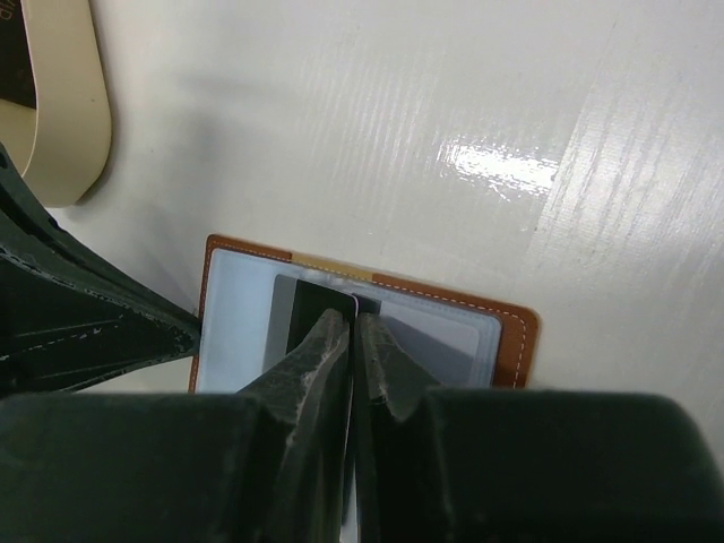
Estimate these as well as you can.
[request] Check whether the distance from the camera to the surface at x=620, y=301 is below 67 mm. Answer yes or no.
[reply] no
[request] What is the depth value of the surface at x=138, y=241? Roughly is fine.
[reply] 252 mm
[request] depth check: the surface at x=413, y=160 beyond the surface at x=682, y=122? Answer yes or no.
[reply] yes
